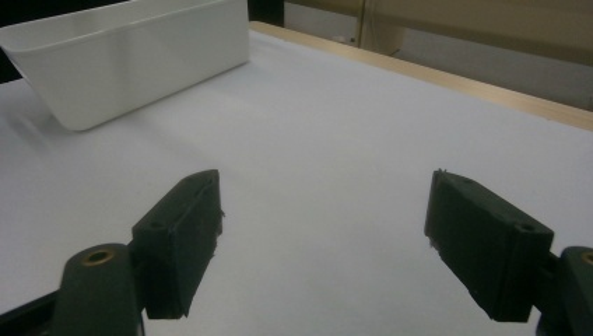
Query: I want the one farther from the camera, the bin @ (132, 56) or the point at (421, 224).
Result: The bin @ (132, 56).
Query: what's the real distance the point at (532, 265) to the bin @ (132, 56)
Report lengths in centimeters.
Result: 37.7 centimeters.
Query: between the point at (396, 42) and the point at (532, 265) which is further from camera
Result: The point at (396, 42).
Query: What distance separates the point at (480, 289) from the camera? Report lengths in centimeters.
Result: 7.5 centimeters.
